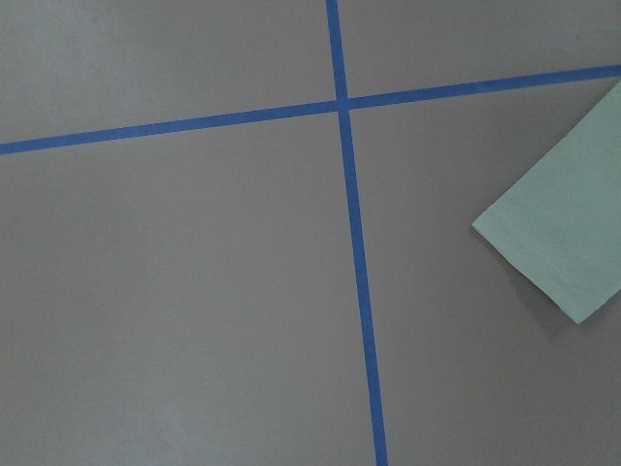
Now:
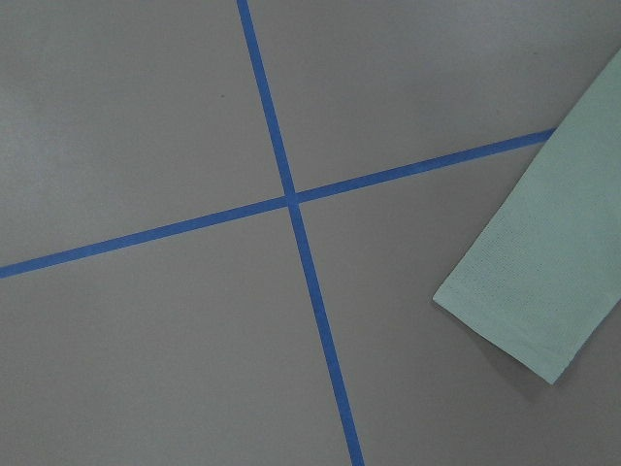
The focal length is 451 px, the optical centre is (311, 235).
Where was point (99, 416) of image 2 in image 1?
[133, 291]
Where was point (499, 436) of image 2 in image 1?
[514, 366]
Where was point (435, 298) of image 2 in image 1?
[474, 224]
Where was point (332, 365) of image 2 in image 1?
[360, 275]
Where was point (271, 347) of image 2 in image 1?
[303, 249]
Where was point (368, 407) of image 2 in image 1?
[389, 319]
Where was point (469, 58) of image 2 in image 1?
out of view
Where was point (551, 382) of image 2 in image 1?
[578, 322]
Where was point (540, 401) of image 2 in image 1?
[562, 339]
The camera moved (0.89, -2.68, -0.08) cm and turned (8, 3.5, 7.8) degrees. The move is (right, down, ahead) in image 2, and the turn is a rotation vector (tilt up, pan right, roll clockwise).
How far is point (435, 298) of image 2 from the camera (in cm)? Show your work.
Match in image 1: (474, 224)
Lens distortion: small
With the camera's turn undone = (474, 224) rotated by (-8, -3.5, -7.8) degrees = (445, 267)
Shift in y = 267 − 298 = -31 px
Pixels from centre = 267 − 235 = 32 px
Depth = (focal length × move down − pixels from centre × move ahead) / shift = (451 × (-2.68) − 32 × (-0.08)) / (-31) = (-1208.68 − (-2.56)) / (-31) = -1206.12 / (-31) = 38.9 cm
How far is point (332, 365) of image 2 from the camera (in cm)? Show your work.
Match in image 1: (360, 275)
Lens distortion: small
With the camera's turn undone = (360, 275) rotated by (-8, -3.5, -7.8) degrees = (342, 334)
Shift in y = 334 − 365 = -31 px
Pixels from centre = 334 − 235 = 99 px
Depth = (focal length × move down − pixels from centre × move ahead) / shift = (451 × (-2.68) − 99 × (-0.08)) / (-31) = (-1208.68 − (-7.92)) / (-31) = -1200.76 / (-31) = 38.7 cm
